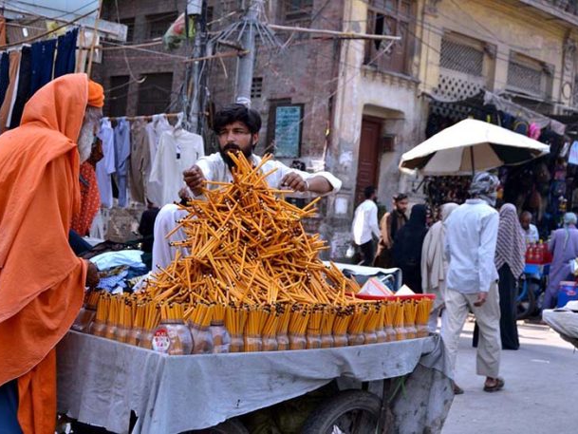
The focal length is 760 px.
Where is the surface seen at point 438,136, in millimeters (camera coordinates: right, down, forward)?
(2013, -1090, 10236)

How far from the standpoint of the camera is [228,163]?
401cm

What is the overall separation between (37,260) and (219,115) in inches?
56.6

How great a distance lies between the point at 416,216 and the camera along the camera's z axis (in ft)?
29.9

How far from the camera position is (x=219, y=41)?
10898 millimetres

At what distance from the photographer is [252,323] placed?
9.96 ft

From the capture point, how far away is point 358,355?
339 cm

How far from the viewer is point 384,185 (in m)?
16.8

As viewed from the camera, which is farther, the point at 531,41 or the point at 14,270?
the point at 531,41

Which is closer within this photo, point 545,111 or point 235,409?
point 235,409

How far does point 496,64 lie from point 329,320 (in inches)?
650

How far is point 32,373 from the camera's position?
118 inches

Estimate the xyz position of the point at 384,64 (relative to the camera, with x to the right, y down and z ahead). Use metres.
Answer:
(2.09, -3.33, 16.53)

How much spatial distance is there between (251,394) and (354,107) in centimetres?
1307

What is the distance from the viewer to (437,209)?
15.7 meters

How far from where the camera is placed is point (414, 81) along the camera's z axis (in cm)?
1666

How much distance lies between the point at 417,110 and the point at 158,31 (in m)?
6.67

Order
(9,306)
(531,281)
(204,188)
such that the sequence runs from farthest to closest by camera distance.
(531,281) > (204,188) > (9,306)

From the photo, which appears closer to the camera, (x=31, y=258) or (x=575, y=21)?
(x=31, y=258)

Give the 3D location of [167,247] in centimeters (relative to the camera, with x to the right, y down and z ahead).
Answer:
(-68, 17, 423)

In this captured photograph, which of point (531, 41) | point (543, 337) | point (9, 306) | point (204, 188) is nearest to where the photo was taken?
point (9, 306)

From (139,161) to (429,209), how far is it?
775cm

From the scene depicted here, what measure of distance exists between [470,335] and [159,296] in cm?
770
